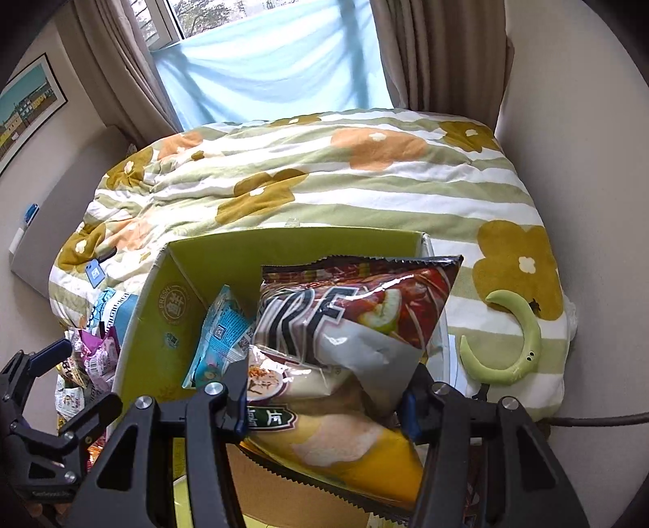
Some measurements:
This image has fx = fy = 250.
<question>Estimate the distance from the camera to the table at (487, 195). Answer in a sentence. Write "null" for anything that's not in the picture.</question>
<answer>null</answer>
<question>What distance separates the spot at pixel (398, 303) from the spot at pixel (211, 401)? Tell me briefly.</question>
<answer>About 2.8 inches, straight-line.</answer>
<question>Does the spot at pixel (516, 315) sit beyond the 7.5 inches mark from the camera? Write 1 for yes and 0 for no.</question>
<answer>1</answer>
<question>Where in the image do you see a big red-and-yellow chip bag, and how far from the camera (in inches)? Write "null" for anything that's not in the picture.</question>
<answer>(349, 324), 3.2 inches</answer>
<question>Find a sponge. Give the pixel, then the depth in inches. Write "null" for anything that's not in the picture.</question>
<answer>null</answer>
